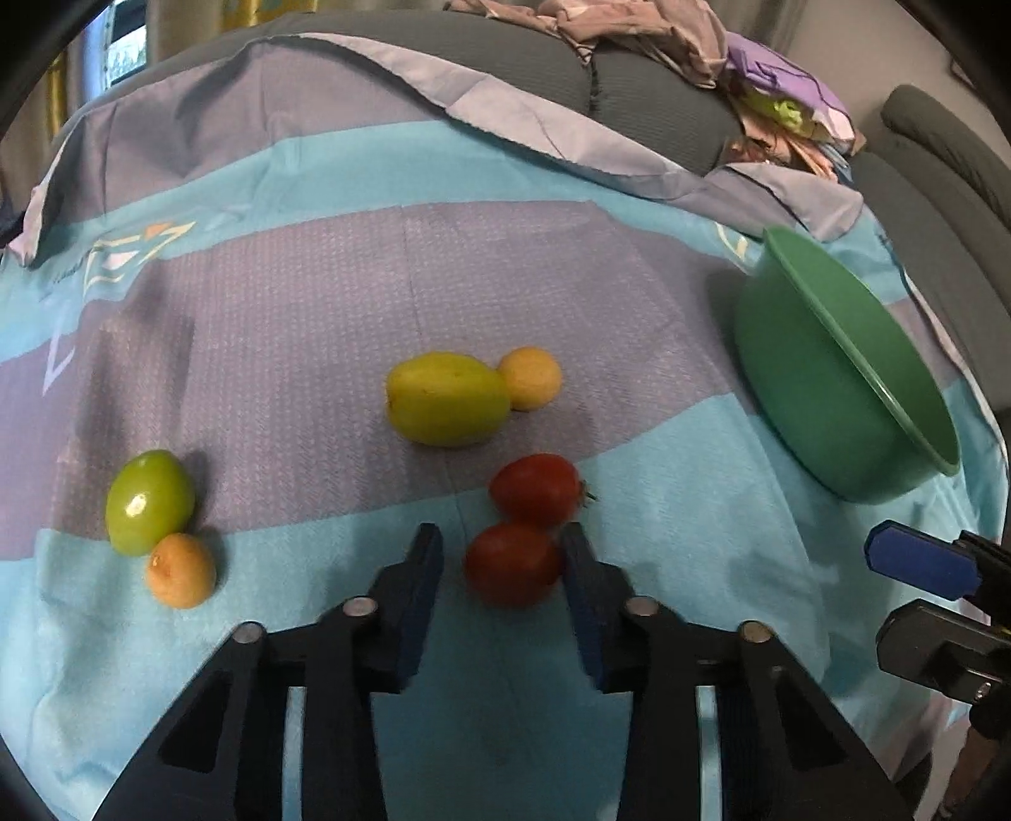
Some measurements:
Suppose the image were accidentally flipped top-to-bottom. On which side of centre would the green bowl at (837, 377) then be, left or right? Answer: right
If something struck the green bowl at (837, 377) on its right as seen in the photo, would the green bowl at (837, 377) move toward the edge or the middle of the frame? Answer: the middle
